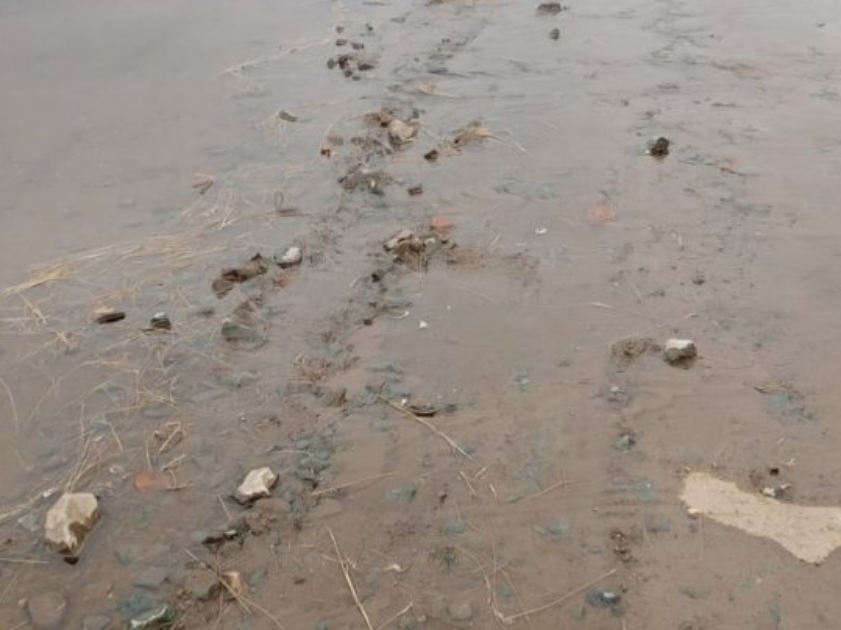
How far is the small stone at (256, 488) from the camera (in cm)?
284.2
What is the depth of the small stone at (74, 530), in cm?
270.7
